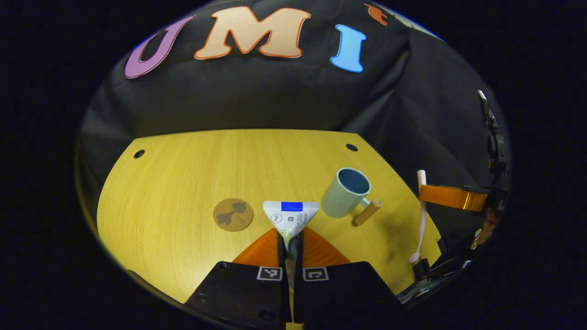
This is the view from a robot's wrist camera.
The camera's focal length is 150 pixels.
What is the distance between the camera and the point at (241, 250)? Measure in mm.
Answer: 218 mm.
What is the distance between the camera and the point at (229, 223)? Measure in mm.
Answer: 257 mm.
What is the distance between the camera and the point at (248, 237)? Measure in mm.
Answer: 245 mm.
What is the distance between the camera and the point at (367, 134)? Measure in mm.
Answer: 700 mm.
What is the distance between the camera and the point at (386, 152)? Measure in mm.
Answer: 728 mm.
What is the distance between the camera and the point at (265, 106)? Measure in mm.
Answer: 479 mm.
